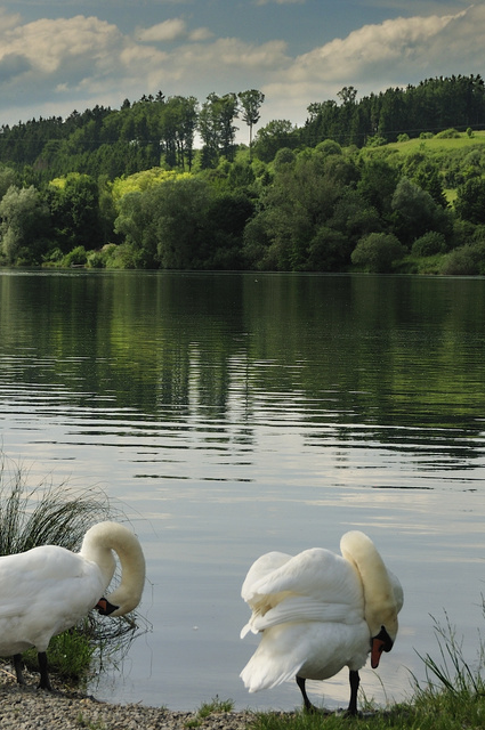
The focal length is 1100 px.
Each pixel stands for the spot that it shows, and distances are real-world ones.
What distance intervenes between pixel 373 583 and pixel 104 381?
24.6 metres

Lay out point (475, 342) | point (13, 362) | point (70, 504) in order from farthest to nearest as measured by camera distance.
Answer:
point (475, 342) → point (13, 362) → point (70, 504)

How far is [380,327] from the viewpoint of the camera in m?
52.5

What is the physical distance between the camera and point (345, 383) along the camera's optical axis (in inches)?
1259

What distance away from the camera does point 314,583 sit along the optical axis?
7315 mm

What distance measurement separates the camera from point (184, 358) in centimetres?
3780

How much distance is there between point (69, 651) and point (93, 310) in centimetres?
5334

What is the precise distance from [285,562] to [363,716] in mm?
1205

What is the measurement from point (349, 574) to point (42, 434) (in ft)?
51.2

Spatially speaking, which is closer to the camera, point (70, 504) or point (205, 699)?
point (205, 699)

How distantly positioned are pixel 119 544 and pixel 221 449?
498 inches

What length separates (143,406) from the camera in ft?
88.3

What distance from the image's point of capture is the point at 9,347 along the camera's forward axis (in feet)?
133

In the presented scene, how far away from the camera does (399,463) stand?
2039 cm

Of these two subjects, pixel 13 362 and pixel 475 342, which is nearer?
pixel 13 362

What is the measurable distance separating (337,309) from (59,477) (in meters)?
49.0

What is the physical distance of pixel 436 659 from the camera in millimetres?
10011

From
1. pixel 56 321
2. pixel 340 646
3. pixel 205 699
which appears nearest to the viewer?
pixel 340 646

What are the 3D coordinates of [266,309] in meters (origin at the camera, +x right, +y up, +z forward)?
(1.41, 3.26, 64.81)

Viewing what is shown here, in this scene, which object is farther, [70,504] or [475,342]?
[475,342]

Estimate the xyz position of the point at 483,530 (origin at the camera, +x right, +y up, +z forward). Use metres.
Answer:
(3.30, -2.27, 15.26)

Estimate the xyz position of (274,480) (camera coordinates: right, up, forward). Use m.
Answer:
(0.53, -1.92, 18.44)

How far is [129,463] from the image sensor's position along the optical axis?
64.1 ft
